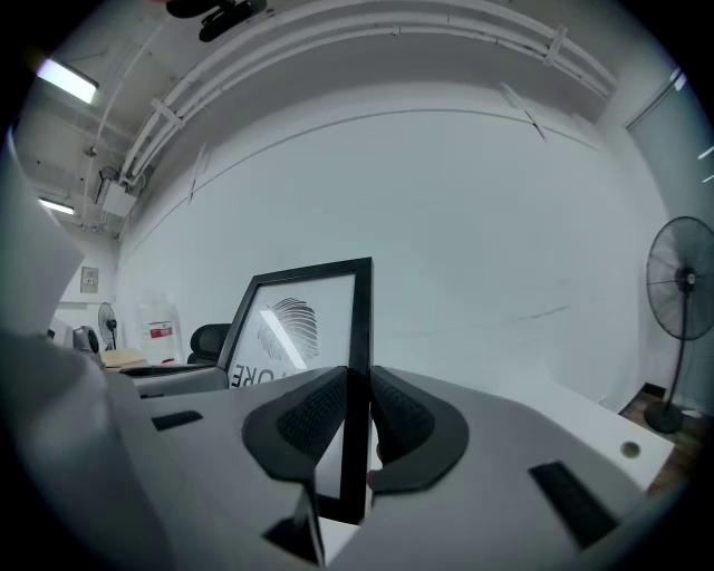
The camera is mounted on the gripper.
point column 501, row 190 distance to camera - 21.6 in
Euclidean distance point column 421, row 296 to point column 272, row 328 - 21.3 in
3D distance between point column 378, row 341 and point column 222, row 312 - 32.1 in
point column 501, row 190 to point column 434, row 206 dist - 13.8 in
